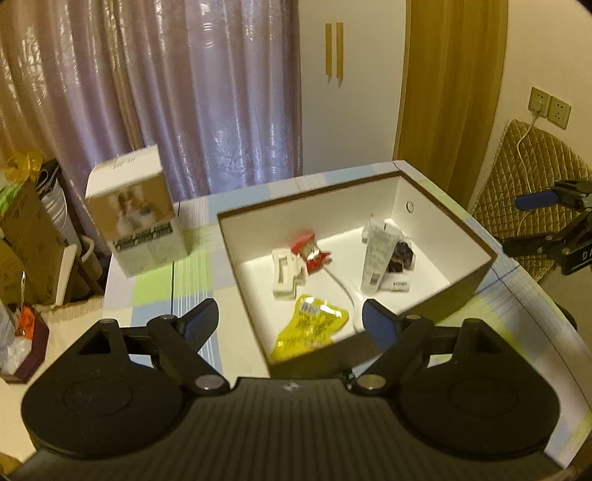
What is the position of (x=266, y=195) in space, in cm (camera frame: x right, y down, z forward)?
(-5.6, -9.2, 63.4)

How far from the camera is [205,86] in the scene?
119.6cm

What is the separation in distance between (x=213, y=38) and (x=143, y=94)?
433mm

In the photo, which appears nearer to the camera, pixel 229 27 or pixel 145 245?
pixel 145 245

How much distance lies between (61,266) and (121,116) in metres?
0.760

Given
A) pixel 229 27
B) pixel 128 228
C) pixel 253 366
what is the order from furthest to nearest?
pixel 229 27 → pixel 128 228 → pixel 253 366

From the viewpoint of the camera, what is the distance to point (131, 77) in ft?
3.186

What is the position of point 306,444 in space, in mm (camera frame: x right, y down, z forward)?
(3, 40, 41)

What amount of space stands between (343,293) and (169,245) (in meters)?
0.307

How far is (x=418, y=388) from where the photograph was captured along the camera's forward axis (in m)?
0.053

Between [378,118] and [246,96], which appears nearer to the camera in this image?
[378,118]

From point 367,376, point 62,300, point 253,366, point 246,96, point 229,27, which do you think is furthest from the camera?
point 246,96

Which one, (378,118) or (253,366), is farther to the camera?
(378,118)

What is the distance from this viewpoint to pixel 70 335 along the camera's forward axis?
0.615 m

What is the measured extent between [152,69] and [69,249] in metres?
0.951

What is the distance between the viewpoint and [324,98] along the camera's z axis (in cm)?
107.6

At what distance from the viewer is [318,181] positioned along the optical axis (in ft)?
2.227

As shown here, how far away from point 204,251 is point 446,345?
18.66 inches

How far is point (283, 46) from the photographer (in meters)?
1.144

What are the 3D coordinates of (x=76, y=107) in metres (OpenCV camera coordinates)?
(-1.051, -0.630, 0.931)

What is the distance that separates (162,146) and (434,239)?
4.421 ft

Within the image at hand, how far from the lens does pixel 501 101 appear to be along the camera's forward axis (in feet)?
2.332

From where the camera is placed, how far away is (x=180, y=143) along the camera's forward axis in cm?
132.0
